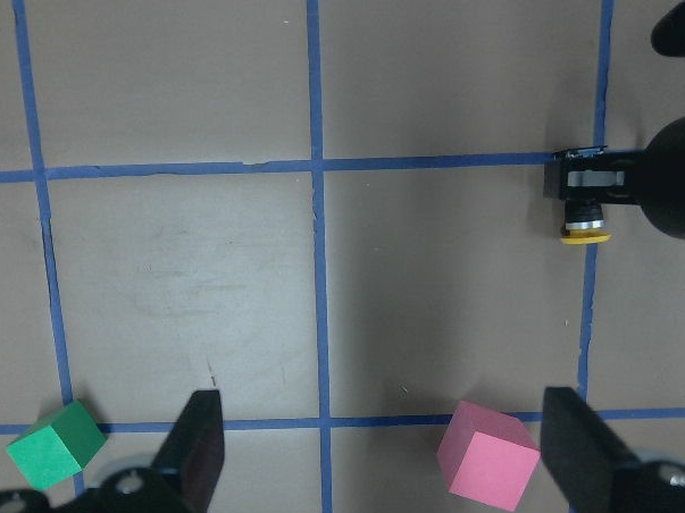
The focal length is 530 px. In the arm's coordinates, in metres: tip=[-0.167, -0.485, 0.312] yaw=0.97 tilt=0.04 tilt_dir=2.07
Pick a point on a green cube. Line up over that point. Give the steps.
Green cube: pixel (57, 447)
Where the gripper would land: (358, 255)
Gap right in the image ≈ -0.253 m
Gap up in the image ≈ -0.151 m
Image right, in the arm's axes = (cos(yaw), sin(yaw)) = (cos(0.97), sin(0.97)) = (0.565, 0.825)
Image up, in the arm's axes = (-sin(yaw), cos(yaw)) = (-0.825, 0.565)
Move = gap right × image right + gap up × image up = -0.253 × (0.565, 0.825) + (-0.151) × (-0.825, 0.565) = (-0.018, -0.294) m
New position = tip + move = (-0.167, -0.485) + (-0.018, -0.294) = (-0.185, -0.779) m
Distance to move = √((-0.018)² + (-0.294)²) = 0.295 m
Lined up before moving (within 0.02 m)? 0.295 ≥ 0.02, so no
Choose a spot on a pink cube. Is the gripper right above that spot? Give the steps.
Pink cube: pixel (489, 454)
Where the gripper would land: (358, 255)
Gap right in the image ≈ 0.103 m
Gap up in the image ≈ -0.157 m
Image right, in the arm's axes = (cos(yaw), sin(yaw)) = (cos(0.97), sin(0.97)) = (0.565, 0.825)
Image up, in the arm's axes = (-sin(yaw), cos(yaw)) = (-0.825, 0.565)
Move = gap right × image right + gap up × image up = 0.103 × (0.565, 0.825) + (-0.157) × (-0.825, 0.565) = (0.188, -0.004) m
New position = tip + move = (-0.167, -0.485) + (0.188, -0.004) = (0.021, -0.489) m
Distance to move = √(0.188² + (-0.004)²) = 0.188 m
Lined up (within 0.02 m)? 0.188 ≥ 0.02, so no
